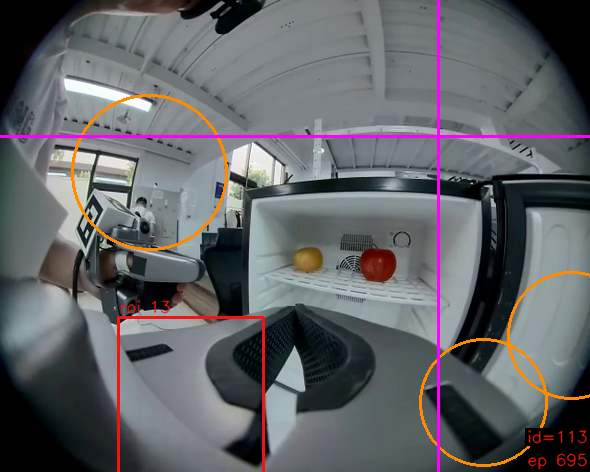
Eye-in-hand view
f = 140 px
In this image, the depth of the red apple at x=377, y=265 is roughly 0.25 m.
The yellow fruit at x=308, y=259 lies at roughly 0.31 m from the camera.
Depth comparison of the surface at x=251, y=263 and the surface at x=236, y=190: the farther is the surface at x=236, y=190.
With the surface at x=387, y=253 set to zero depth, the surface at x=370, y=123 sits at 1.84 m.
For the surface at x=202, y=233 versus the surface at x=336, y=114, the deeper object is the surface at x=202, y=233.
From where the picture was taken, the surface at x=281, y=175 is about 6.00 m away.
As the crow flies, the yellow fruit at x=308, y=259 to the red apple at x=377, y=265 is 0.15 m.
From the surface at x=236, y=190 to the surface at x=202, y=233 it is 1.78 m.
